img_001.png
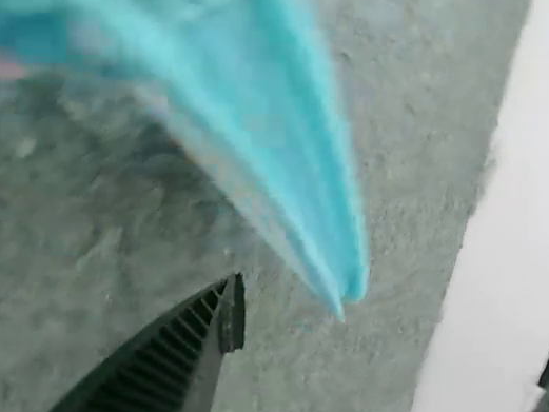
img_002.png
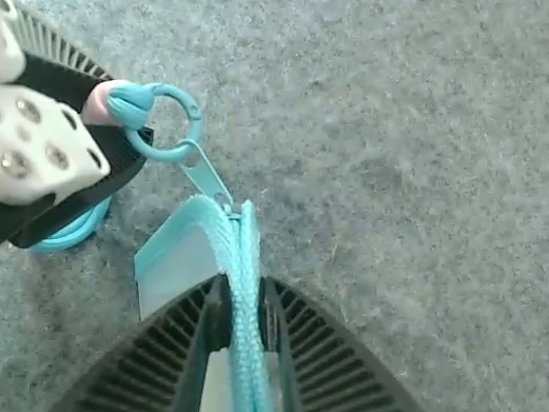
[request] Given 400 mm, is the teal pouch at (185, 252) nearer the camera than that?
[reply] yes
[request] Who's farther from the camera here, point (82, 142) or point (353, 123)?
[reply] point (353, 123)
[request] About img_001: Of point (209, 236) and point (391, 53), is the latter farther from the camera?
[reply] yes
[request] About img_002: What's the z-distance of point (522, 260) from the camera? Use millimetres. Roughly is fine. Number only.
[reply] 262
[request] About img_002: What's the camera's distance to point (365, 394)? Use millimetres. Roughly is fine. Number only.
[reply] 88
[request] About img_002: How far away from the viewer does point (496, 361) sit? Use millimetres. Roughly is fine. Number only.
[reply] 243
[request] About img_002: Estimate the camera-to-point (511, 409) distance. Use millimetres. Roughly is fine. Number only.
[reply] 237
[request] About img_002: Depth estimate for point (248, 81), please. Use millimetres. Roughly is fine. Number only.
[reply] 257
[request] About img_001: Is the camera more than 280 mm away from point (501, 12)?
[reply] yes
